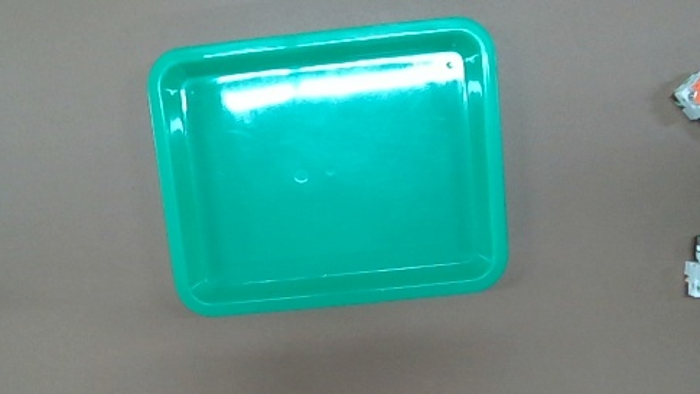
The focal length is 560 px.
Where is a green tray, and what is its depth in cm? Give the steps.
Pixel: (329, 159)
Edge pixels: (161, 186), (501, 150)
Span in pixels = √((501 - 161)² + (186 - 150)²) = 342 px
Actual span ≈ 33.1 cm
Distance from the camera = focal length · actual span / span in pixels = 560 · 33.1 / 342 = 54.2 cm
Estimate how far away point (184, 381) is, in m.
0.61
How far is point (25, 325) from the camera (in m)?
0.60
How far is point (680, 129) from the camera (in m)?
0.56
